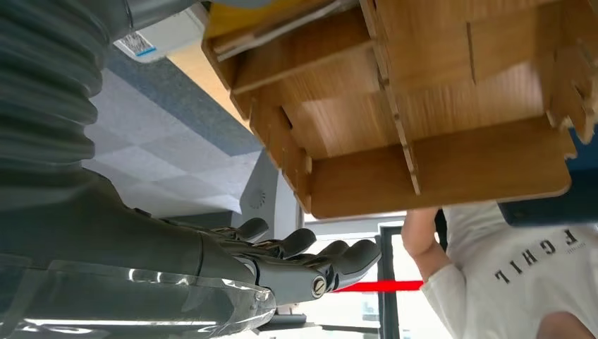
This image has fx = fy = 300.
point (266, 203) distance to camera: 51.1 inches
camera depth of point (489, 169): 8.9 inches
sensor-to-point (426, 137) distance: 10.2 inches
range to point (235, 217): 113.7 inches
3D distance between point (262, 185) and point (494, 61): 47.0 inches
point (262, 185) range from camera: 52.9 inches
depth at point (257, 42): 7.3 inches
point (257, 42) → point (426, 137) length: 6.4 inches
